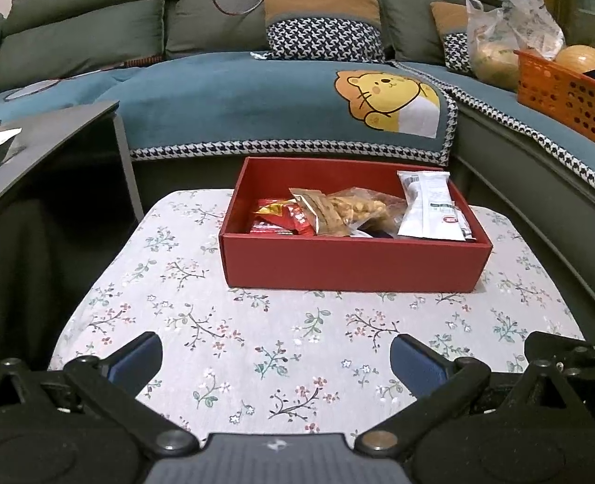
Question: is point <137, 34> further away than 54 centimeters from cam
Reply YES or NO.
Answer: YES

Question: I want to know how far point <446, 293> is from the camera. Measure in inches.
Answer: Roughly 14.4 inches.

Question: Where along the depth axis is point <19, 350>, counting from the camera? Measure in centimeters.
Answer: Point <19, 350> sits about 34.9 centimeters away.

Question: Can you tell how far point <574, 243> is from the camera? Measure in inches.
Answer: 16.1 inches.

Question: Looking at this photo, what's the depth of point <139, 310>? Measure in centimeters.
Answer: Its depth is about 33.6 centimeters.

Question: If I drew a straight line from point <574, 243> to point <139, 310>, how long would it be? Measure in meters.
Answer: It comes to 0.597 meters.

